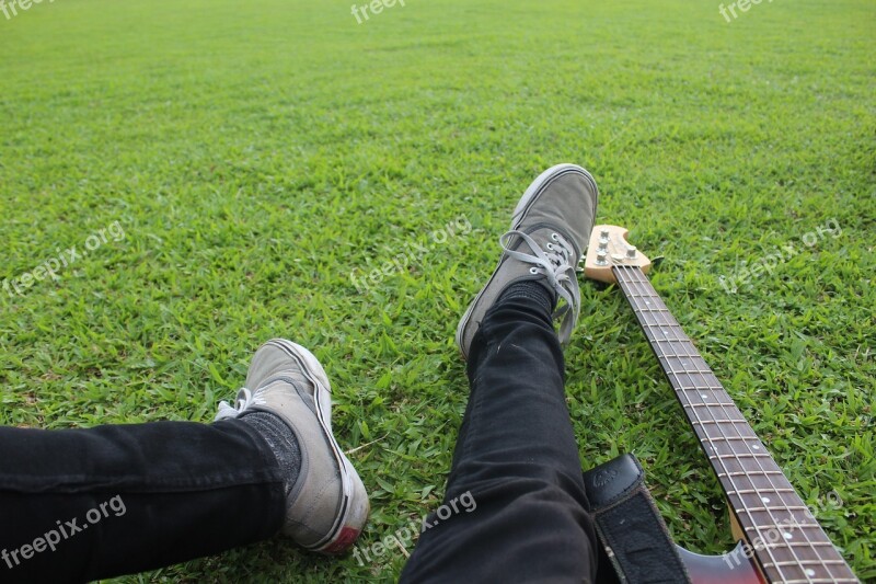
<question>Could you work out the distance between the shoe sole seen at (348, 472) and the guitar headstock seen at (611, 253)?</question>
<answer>60.3 cm</answer>
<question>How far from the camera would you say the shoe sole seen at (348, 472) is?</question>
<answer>Approximately 74.9 cm.</answer>
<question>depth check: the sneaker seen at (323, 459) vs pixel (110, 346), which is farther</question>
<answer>Farther: pixel (110, 346)</answer>
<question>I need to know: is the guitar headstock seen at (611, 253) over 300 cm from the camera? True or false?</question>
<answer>False</answer>
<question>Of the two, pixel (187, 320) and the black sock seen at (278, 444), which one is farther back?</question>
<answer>pixel (187, 320)</answer>
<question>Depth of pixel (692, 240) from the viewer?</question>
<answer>I'd say 121.2 cm.</answer>
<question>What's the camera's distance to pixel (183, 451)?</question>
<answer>Around 62.0 cm.</answer>
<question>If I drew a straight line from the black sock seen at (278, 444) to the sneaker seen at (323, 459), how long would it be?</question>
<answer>~5.7 cm</answer>
